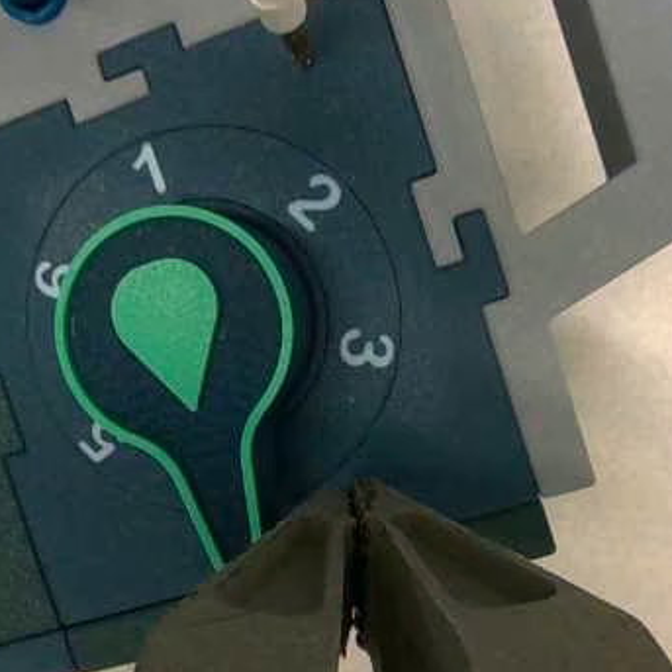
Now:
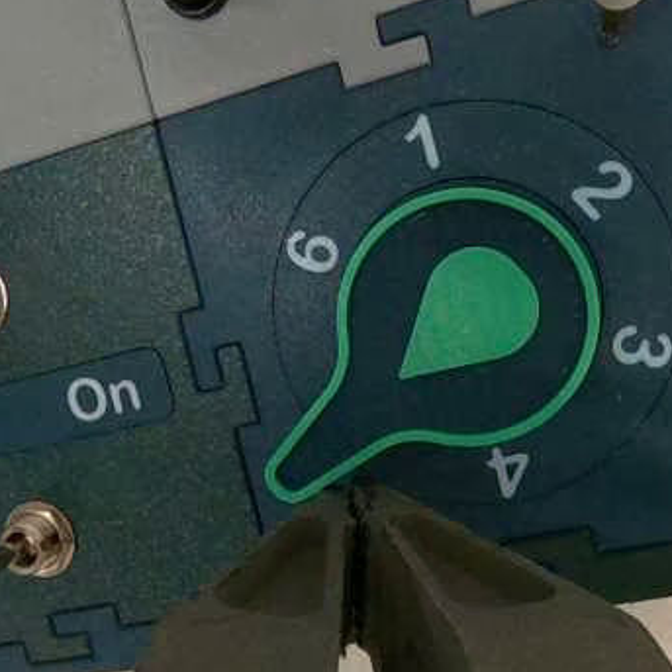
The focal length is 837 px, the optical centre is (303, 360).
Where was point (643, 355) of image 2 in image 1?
[368, 356]
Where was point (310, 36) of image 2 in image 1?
[39, 76]
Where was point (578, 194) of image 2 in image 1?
[294, 208]
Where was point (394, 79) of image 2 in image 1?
[119, 112]
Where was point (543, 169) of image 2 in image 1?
[260, 186]
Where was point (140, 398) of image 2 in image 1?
out of view
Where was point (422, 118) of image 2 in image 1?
[146, 147]
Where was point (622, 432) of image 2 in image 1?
[357, 431]
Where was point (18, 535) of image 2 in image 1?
out of view
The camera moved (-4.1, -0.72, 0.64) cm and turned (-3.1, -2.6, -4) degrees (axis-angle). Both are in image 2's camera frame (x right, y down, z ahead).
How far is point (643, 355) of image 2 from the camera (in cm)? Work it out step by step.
Same point in image 1: (368, 356)
Lens distortion: small
Corrected for the turn = (368, 356) rotated by (3.1, 2.6, 4) degrees = (408, 316)
Disparity in x = 408 - 643 = -235 px
Pixels from centre = 408 - 303 = 105 px
Depth = (focal length * move right - pixels from centre * move ahead) / disparity = (837 * (-4.1) - 105 * 0.64) / (-235) = (-3431.7 - 67.2) / (-235) = -3498.9 / (-235) = 14.9 cm
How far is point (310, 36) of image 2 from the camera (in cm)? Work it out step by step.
Same point in image 1: (39, 76)
Lens distortion: small
Corrected for the turn = (39, 76) rotated by (3.1, 2.6, 4) degrees = (97, 12)
Disparity in x = 97 - 310 = -213 px
Pixels from centre = 97 - 303 = -206 px
Depth = (focal length * move right - pixels from centre * move ahead) / disparity = (837 * (-4.1) - (-206) * 0.64) / (-213) = (-3431.7 - (-131.84)) / (-213) = -3299.86 / (-213) = 15.5 cm
